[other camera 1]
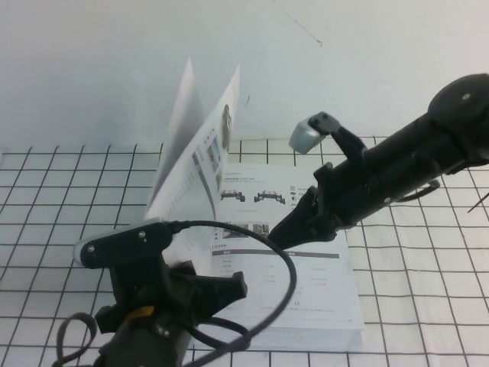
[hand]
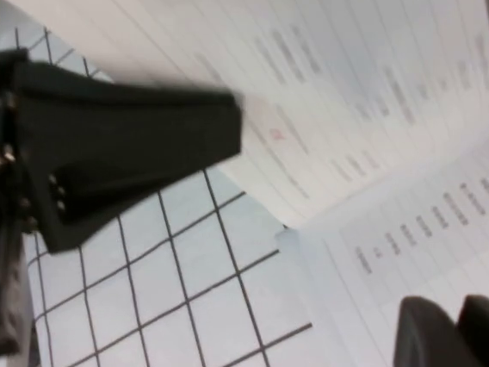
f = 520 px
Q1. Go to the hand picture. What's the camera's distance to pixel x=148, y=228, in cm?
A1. 37.4

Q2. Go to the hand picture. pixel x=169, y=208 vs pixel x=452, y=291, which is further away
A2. pixel x=169, y=208

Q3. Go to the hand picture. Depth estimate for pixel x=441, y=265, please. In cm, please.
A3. 23.5

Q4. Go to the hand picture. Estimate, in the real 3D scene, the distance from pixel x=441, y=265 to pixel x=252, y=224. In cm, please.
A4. 12.4

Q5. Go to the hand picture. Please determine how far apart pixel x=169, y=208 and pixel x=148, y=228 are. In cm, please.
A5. 2.2

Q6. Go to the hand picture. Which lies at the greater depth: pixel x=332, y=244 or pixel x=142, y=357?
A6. pixel x=142, y=357

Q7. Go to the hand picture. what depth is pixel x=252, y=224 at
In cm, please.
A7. 32.8

